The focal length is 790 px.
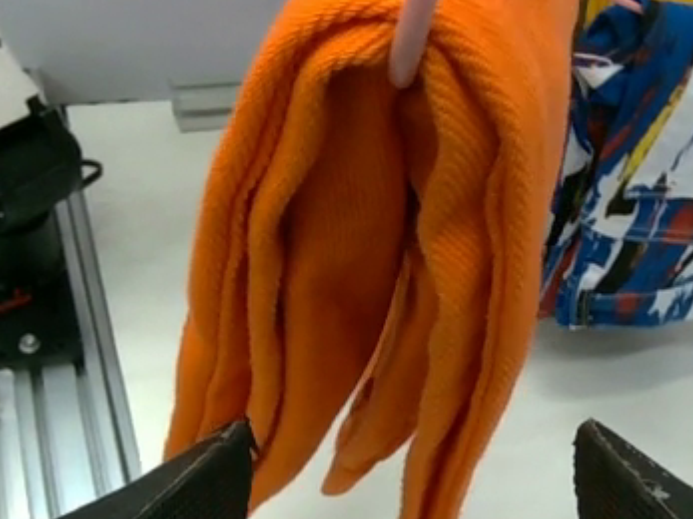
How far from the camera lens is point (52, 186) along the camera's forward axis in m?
0.575

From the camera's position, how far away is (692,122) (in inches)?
18.62

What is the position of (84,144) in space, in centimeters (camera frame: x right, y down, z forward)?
(-25.0, -10.9, 79.6)

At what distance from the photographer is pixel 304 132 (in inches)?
5.86

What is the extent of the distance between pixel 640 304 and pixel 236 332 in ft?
1.491

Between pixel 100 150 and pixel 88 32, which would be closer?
pixel 100 150

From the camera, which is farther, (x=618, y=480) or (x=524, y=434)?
(x=524, y=434)

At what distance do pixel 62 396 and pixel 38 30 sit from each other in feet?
1.426

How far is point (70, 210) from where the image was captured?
0.721m

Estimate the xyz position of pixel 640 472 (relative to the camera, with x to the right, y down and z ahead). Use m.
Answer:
(0.043, 0.031, 0.109)

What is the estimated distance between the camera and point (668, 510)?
93 millimetres

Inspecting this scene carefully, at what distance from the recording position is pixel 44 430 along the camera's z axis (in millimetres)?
553

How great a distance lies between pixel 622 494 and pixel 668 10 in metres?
0.407

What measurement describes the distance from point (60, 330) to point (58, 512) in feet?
0.495

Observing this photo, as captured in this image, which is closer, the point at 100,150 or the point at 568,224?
the point at 568,224

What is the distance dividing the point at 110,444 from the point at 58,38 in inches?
18.97

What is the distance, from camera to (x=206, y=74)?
3.052ft

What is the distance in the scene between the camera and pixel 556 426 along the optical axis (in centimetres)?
60.4

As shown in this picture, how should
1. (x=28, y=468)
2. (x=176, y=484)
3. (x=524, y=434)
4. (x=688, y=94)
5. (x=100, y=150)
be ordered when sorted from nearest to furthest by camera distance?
(x=176, y=484) → (x=688, y=94) → (x=28, y=468) → (x=524, y=434) → (x=100, y=150)

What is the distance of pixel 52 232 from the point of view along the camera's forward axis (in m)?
0.628

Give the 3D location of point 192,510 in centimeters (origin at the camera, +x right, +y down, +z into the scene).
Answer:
(-2.2, 3.6, 11.1)

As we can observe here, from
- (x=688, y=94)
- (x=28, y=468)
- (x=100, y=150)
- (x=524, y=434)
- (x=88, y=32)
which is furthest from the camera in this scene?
(x=88, y=32)

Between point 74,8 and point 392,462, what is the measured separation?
0.570 meters
